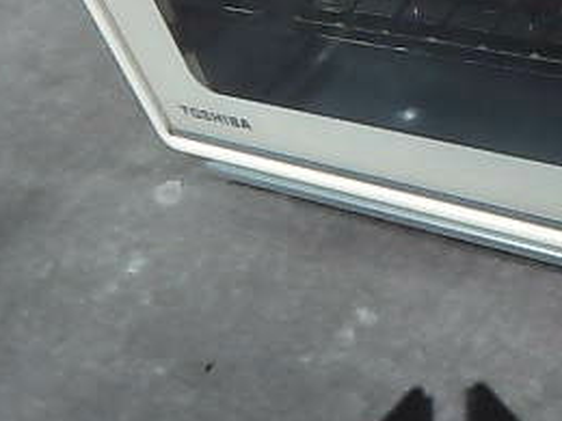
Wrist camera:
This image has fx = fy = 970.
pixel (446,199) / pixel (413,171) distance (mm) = 18
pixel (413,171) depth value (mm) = 398
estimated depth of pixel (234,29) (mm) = 471
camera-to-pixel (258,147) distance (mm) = 454
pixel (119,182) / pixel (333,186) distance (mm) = 142
